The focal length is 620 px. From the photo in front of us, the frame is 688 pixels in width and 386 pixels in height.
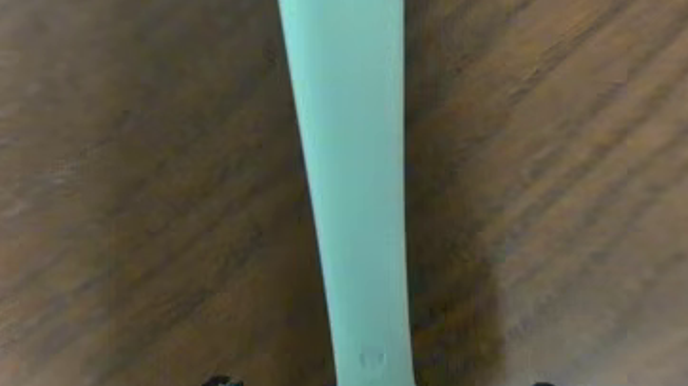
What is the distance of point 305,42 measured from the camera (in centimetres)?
9.9

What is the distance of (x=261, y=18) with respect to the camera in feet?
0.348

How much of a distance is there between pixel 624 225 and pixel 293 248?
5.7cm

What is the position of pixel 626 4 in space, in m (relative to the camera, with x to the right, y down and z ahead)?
(0.048, -0.032, 0.102)

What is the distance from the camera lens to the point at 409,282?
106mm

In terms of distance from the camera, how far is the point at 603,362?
0.345ft

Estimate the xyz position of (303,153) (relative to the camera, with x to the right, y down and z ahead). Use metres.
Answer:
(-0.006, -0.006, 0.102)

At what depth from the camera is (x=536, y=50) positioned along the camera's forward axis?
0.104 metres

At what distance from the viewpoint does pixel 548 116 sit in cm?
10.4

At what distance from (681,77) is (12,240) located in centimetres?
11.9

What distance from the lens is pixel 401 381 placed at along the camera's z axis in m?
0.097

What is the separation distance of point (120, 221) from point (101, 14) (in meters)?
0.035

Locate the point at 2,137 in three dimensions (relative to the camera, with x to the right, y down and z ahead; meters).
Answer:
(-0.058, -0.009, 0.109)

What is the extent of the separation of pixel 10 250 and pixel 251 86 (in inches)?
2.00

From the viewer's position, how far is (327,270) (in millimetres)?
98

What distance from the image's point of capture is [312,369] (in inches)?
4.25

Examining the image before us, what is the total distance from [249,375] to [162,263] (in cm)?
2.5
